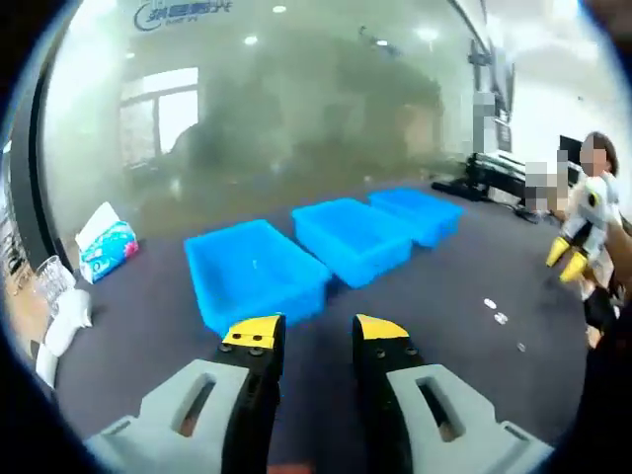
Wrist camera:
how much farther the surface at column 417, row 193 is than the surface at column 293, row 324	23.0 centimeters.
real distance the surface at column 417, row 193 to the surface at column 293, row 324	37.3 centimeters.
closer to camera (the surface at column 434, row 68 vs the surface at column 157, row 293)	The surface at column 157, row 293.
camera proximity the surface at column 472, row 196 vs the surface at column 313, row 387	The surface at column 313, row 387.
